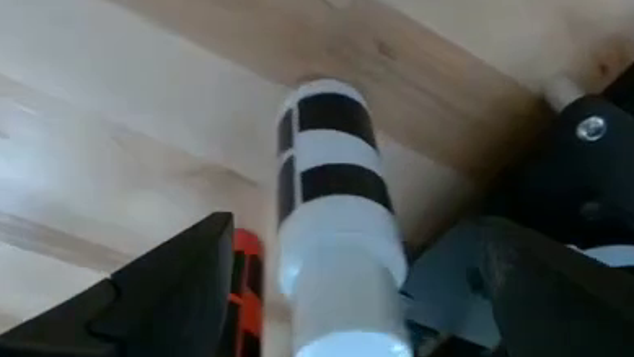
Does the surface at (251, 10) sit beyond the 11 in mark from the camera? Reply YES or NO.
NO
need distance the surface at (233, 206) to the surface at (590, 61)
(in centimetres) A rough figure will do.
15 cm
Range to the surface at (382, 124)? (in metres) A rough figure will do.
0.20 m
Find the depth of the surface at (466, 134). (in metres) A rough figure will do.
0.20 m
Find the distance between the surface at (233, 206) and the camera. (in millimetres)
224 mm
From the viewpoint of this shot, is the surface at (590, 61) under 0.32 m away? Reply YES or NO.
YES
